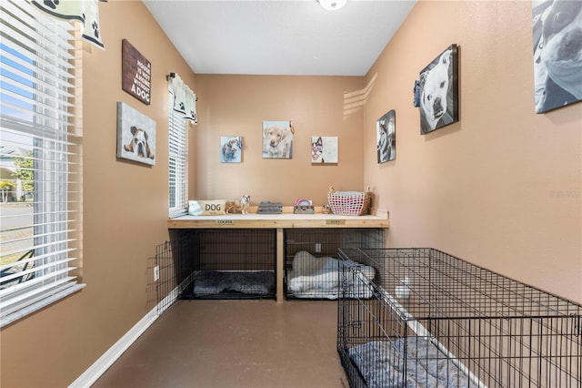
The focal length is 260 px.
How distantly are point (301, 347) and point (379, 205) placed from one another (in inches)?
67.8

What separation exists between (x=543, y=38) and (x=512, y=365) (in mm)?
1467

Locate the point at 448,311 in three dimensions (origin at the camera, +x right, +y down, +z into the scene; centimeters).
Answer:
(90, 67, 150)

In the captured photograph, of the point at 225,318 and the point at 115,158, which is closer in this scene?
the point at 115,158

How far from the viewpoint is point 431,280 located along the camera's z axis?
189 cm

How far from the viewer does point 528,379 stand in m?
1.12

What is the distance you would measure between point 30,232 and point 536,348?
7.85ft

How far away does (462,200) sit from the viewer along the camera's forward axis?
5.32 ft

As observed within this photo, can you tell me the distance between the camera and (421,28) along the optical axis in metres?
2.08

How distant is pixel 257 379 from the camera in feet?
5.29

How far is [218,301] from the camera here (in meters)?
2.74

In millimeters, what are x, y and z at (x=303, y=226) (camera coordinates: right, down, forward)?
(126, 330, 2682)

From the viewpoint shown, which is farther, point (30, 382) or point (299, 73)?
point (299, 73)

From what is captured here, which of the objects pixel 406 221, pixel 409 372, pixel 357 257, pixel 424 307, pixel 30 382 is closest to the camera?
pixel 30 382

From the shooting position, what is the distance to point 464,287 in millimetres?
1574

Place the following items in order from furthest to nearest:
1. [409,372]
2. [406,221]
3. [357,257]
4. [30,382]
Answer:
[357,257]
[406,221]
[409,372]
[30,382]

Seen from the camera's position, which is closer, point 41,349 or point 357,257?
point 41,349

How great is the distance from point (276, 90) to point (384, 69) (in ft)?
4.50

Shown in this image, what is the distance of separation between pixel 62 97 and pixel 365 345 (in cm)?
237

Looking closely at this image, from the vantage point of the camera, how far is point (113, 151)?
1777 mm

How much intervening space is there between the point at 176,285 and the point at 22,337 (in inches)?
67.5

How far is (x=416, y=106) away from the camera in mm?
2088

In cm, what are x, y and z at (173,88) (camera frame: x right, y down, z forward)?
(-121, -108, 269)
